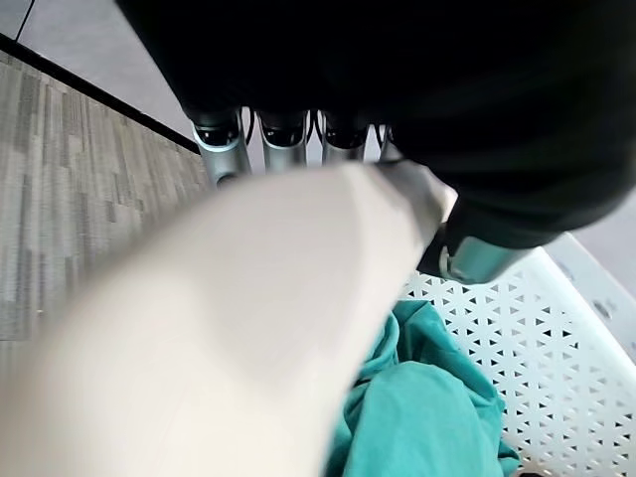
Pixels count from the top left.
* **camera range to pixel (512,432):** 25 centimetres
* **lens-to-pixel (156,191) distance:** 106 centimetres
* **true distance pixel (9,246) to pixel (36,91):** 60 centimetres
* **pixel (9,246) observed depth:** 62 centimetres
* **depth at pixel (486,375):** 24 centimetres
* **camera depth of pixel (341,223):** 7 centimetres
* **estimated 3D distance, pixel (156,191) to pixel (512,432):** 115 centimetres
